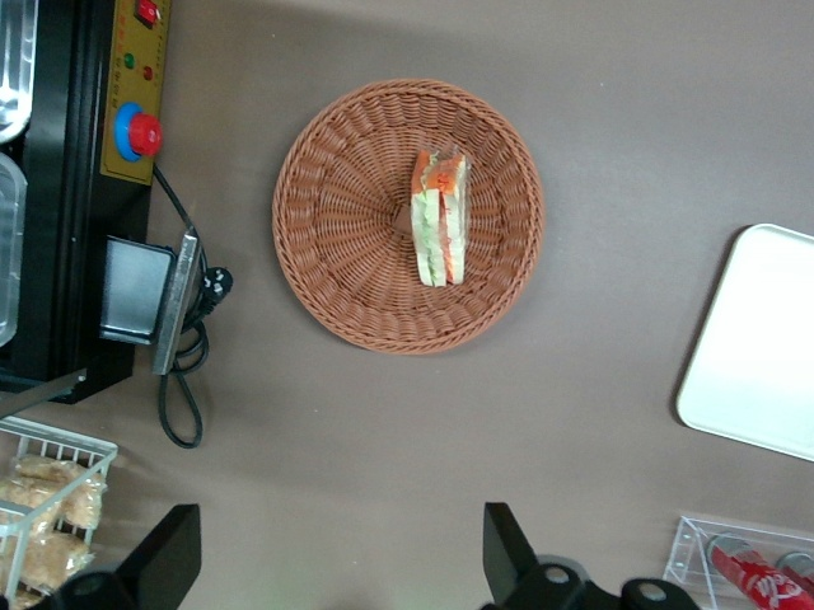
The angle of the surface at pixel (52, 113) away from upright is 87 deg.
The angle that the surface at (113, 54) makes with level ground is 87 deg.
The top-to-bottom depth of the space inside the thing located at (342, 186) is 1.6 in.
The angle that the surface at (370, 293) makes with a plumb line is 84 deg.
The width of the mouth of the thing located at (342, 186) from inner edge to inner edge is 10.8 in.
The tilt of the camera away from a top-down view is 7 deg.
